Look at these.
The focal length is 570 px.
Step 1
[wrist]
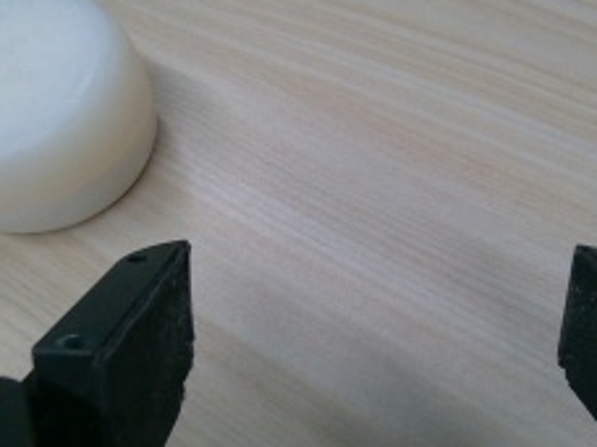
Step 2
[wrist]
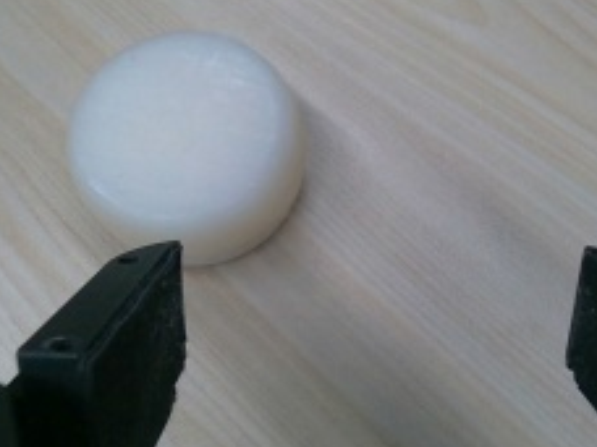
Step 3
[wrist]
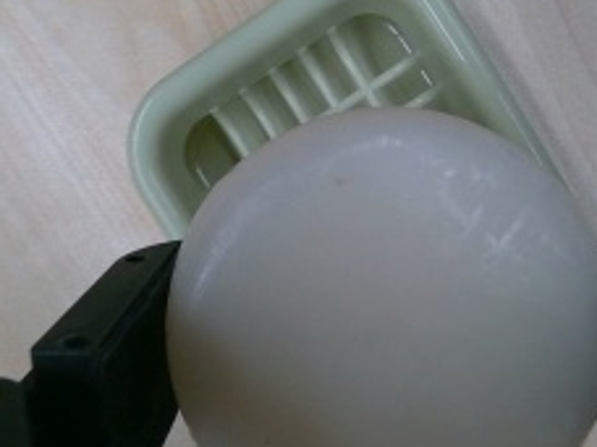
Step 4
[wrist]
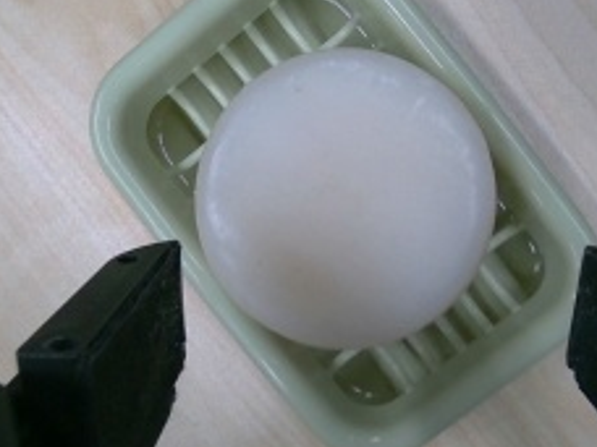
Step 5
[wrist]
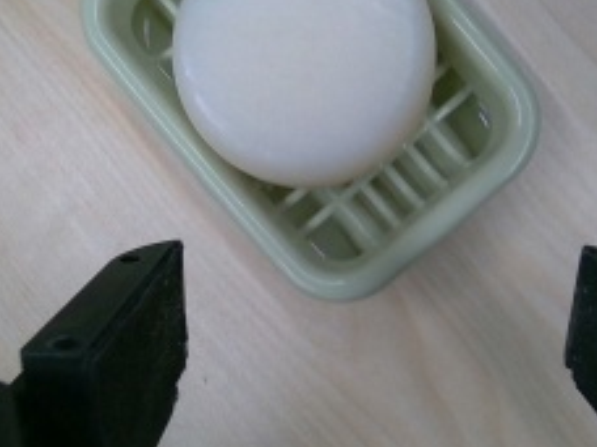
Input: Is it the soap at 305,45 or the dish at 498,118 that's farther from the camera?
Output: dish
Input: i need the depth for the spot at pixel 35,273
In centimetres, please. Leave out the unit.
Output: 19.8
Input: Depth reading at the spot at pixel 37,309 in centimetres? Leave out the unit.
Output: 19.8
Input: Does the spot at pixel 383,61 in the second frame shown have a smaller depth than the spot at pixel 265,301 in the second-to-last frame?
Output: No.
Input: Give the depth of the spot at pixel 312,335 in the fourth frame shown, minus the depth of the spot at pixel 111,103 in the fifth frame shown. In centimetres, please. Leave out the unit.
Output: -7.3
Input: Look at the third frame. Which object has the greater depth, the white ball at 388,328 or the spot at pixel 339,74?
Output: spot at pixel 339,74
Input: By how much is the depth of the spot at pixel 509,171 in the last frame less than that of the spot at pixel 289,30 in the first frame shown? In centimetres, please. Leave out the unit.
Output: 4.4
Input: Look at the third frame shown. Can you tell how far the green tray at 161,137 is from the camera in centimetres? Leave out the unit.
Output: 13.4
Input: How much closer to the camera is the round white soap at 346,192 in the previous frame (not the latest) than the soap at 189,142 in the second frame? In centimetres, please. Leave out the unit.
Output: 4.1
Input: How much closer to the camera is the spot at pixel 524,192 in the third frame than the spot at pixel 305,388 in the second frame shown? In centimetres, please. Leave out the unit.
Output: 9.0
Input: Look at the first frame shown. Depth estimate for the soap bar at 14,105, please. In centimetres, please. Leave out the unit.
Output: 13.7
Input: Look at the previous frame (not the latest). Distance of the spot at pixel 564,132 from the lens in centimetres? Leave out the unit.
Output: 15.9
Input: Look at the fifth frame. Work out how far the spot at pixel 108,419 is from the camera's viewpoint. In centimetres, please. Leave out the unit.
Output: 6.9
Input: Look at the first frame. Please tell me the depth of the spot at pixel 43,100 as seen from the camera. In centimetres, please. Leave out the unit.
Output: 13.8
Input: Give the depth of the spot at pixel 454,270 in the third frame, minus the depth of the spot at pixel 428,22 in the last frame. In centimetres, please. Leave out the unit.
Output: -6.2
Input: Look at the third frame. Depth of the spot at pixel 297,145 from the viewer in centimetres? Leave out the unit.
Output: 7.6
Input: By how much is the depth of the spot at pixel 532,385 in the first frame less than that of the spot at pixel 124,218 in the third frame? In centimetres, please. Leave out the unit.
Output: 4.2
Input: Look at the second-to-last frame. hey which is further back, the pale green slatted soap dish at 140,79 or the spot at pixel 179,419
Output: spot at pixel 179,419
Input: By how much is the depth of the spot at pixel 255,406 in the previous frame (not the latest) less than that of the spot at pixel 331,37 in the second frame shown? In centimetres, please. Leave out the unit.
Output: 2.9
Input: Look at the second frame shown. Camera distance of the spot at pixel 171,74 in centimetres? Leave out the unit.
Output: 16.1
